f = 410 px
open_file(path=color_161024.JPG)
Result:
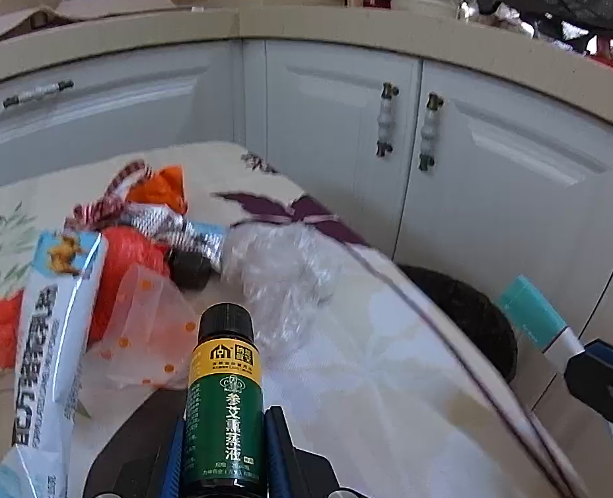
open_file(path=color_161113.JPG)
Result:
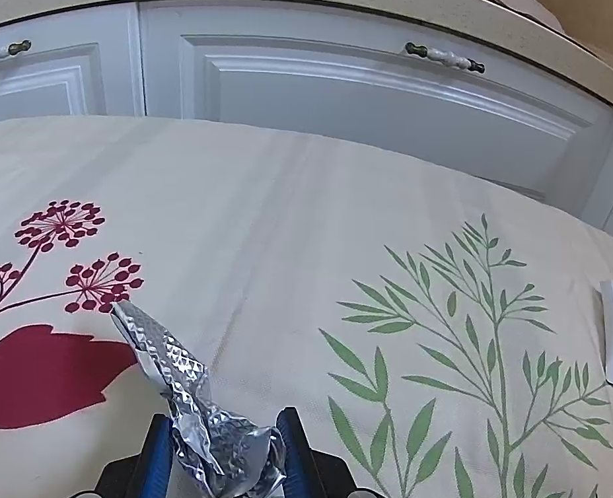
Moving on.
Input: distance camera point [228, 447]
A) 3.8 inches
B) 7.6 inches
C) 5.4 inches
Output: A
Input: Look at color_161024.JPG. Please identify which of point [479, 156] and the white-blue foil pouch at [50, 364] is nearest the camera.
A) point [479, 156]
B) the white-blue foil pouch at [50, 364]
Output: B
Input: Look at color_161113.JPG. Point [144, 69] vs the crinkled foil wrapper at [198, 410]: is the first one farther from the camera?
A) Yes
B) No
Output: A
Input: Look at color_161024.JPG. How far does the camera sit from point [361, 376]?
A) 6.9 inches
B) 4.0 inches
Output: A
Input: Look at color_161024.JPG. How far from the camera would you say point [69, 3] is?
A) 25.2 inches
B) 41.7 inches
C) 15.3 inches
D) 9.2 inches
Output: A
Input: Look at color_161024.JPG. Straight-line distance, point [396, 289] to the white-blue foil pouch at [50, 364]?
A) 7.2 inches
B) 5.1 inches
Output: A
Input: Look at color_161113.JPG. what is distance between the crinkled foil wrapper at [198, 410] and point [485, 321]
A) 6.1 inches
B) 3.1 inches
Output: A
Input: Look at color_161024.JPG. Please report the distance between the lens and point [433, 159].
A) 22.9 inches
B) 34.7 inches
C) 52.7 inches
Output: A
